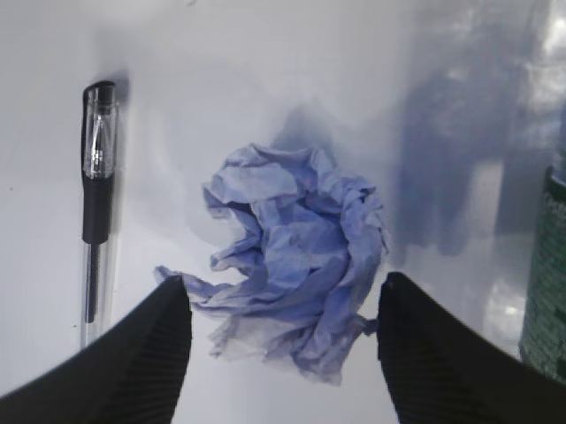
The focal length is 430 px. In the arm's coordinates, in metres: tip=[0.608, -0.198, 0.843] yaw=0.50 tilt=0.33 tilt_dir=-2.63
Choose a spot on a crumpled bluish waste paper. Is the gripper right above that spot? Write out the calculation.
Crumpled bluish waste paper: at (296, 261)
Going straight down, the gripper lands at: (280, 286)
Error right in the picture ≈ 0.004 m
Error up in the picture ≈ 0.010 m
Picture right, in the arm's axes = (cos(yaw), sin(yaw)) = (cos(0.50), sin(0.50)) = (0.878, 0.479)
Picture up, in the arm's axes = (-sin(yaw), cos(yaw)) = (-0.479, 0.878)
Move = error right * picture right + error up * picture up = 0.004 * (0.878, 0.479) + 0.010 * (-0.479, 0.878) = (-0.001, 0.011) m
Target = tip + move = (0.608, -0.198) + (-0.001, 0.011) = (0.607, -0.187) m
Distance to move = sqrt((-0.001)^2 + 0.011^2) = 0.011 m
Lined up (within 0.02 m)? 0.011 < 0.02, so yes
